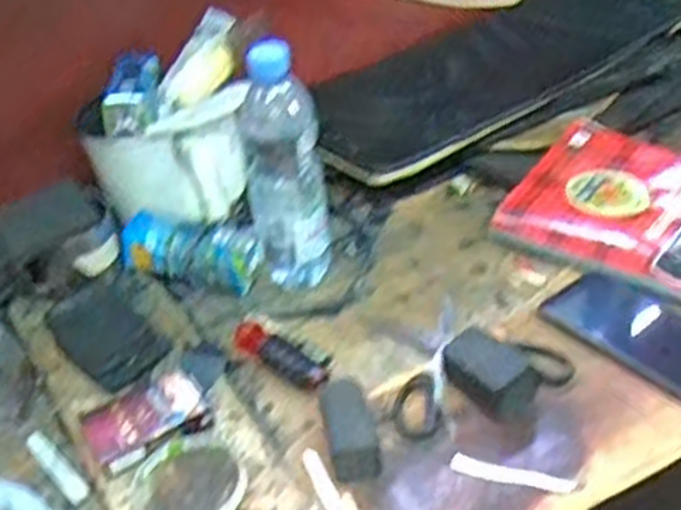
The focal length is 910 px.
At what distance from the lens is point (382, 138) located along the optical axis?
3.103 feet

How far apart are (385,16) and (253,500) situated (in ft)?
1.986

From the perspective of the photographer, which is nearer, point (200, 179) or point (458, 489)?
point (458, 489)

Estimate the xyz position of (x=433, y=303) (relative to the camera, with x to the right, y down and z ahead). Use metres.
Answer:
(0.085, 0.044, 0.832)

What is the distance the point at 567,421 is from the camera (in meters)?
0.692

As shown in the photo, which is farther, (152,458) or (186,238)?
(186,238)

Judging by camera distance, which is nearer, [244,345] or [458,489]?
[458,489]

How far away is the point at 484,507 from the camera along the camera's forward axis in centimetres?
63.6

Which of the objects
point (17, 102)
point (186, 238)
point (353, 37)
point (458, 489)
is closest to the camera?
point (458, 489)

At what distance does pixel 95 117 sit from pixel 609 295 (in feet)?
1.654

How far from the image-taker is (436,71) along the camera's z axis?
1018 mm

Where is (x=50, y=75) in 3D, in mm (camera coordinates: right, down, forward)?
(-309, -192, 952)

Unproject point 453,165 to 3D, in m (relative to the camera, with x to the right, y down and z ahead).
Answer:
(0.117, -0.093, 0.949)

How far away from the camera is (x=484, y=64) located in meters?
1.030

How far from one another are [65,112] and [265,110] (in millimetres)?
326

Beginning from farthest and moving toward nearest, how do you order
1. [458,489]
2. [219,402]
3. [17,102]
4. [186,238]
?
1. [17,102]
2. [186,238]
3. [219,402]
4. [458,489]

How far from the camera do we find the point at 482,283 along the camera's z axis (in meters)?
0.849

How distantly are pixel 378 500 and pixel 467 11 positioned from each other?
2.084 ft

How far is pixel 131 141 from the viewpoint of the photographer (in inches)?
34.18

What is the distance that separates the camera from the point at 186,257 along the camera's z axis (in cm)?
84.0

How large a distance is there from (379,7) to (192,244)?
37.8cm

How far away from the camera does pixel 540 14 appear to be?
1.093 metres

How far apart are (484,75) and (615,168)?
0.209m
